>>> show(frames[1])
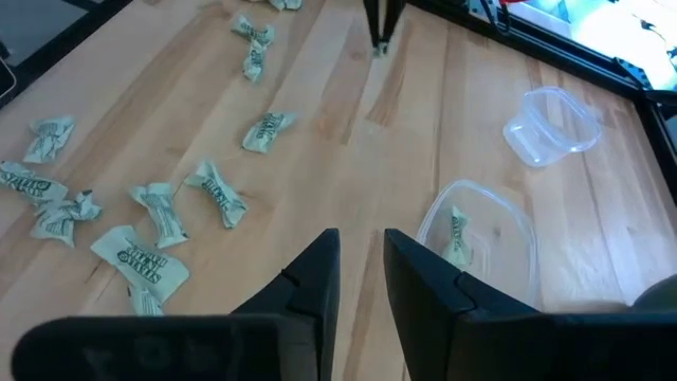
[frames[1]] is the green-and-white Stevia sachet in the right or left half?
Left.
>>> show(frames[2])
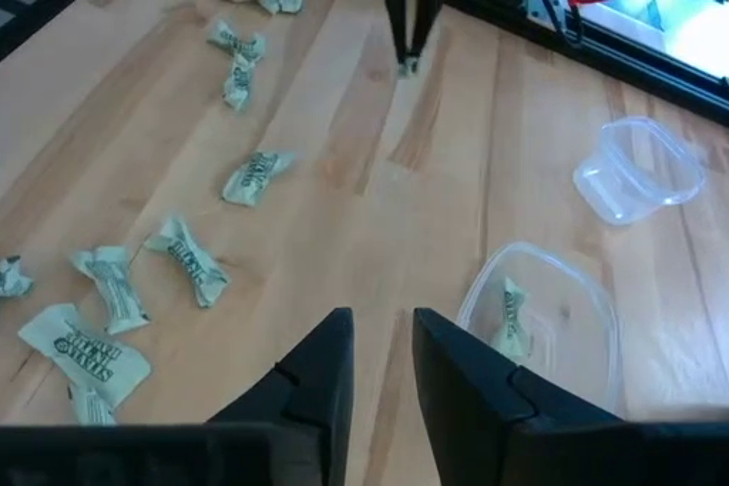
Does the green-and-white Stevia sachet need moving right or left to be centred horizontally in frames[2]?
Right.
